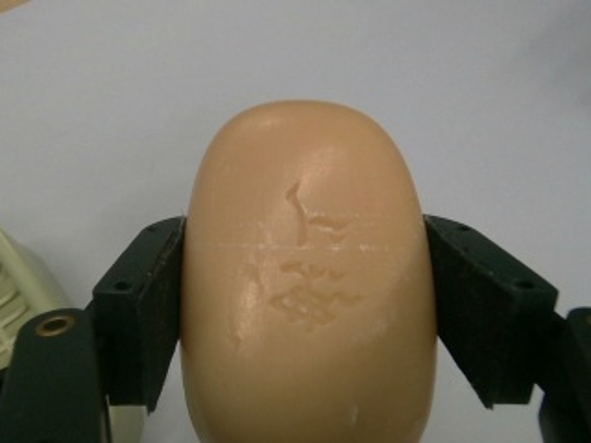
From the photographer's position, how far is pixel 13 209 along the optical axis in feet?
0.657

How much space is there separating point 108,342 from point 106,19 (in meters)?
0.294

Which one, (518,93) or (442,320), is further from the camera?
(518,93)

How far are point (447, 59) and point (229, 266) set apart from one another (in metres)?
0.263

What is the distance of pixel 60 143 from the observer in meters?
0.223

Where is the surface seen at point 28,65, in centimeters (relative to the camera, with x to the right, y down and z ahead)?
(-18.0, -10.5, 25.2)

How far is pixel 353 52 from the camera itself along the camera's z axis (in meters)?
0.280

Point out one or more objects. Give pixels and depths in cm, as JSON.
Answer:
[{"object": "soap", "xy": [307, 277], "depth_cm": 7.7}]

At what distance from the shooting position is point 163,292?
2.99 inches

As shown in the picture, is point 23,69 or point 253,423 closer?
point 253,423

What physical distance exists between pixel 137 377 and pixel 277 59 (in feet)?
0.808

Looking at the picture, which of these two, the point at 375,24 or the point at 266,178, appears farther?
the point at 375,24

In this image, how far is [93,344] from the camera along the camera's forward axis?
59 mm

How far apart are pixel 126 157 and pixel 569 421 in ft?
0.723

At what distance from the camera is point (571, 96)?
0.272 meters

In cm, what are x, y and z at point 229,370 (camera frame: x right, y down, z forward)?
(-1.2, 2.7, 7.2)

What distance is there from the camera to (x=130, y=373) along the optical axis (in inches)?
2.63

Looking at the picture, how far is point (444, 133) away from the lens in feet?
0.815
